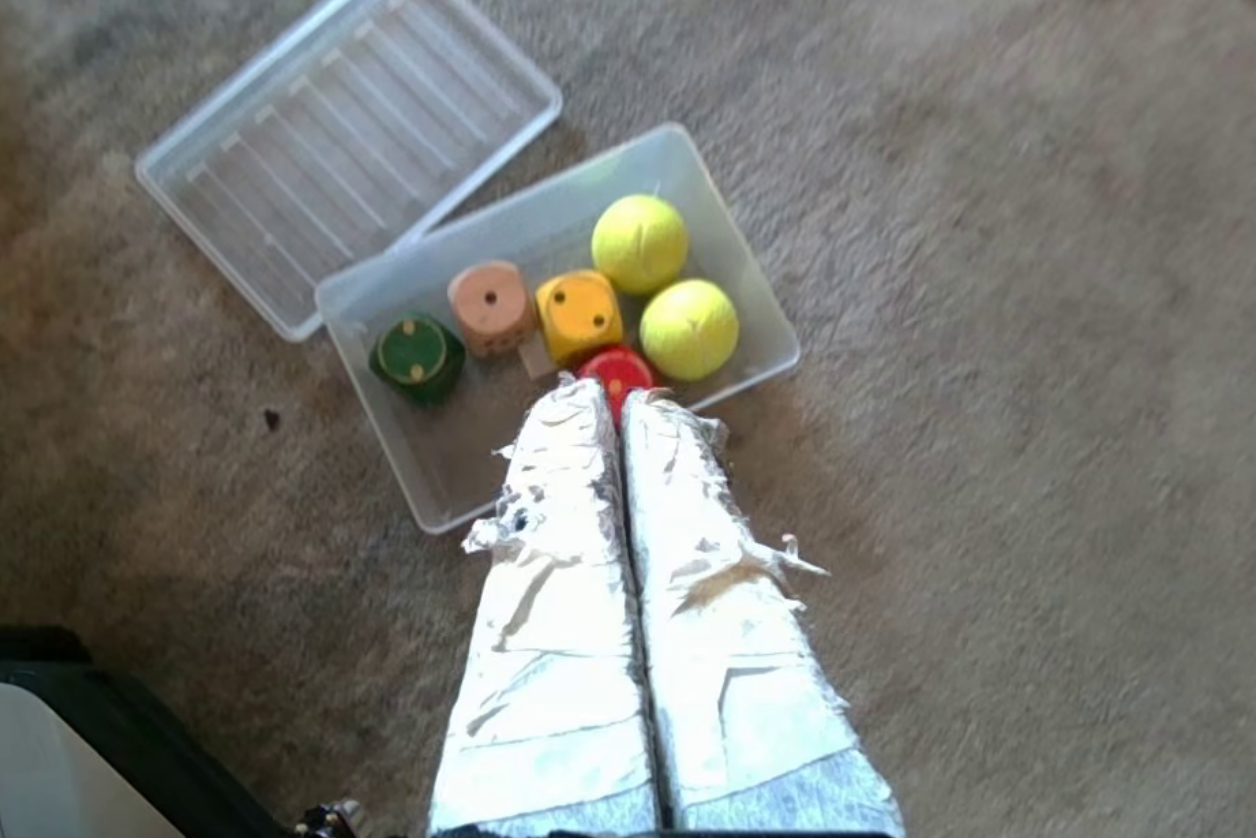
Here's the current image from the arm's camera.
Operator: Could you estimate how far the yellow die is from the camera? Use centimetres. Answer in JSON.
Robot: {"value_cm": 58.7}
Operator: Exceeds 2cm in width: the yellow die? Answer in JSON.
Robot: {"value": true}
